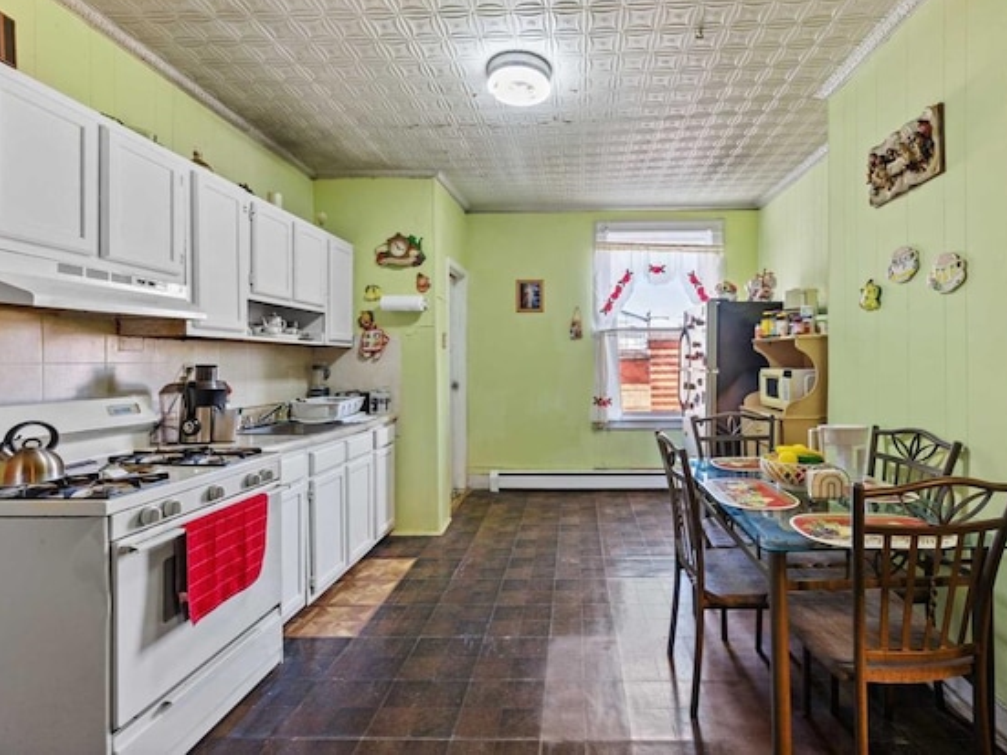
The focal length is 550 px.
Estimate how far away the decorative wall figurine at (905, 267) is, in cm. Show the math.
Endpoints: (903, 246), (903, 284)
Real size ≈ 16.1 cm
Size in pixels = 284 - 246 = 38 px
Depth = focal length · real size / size in pixels = 550 · 16.1 / 38 = 233.0 cm
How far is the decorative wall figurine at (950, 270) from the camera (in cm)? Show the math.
Endpoints: (948, 251), (947, 294)
Real size ≈ 16.0 cm
Size in pixels = √((948 - 947)² + (294 - 251)²) = 43 px
Depth = focal length · real size / size in pixels = 550 · 16.0 / 43 = 204.7 cm
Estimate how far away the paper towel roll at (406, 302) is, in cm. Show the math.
Endpoints: (378, 303), (427, 303)
Real size ≈ 34.6 cm
Size in pixels = 427 - 378 = 49 px
Depth = focal length · real size / size in pixels = 550 · 34.6 / 49 = 388.4 cm
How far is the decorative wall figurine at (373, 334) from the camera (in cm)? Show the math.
Endpoints: (372, 310), (372, 361)
Real size ≈ 37.2 cm
Size in pixels = 361 - 310 = 51 px
Depth = focal length · real size / size in pixels = 550 · 37.2 / 51 = 401.2 cm
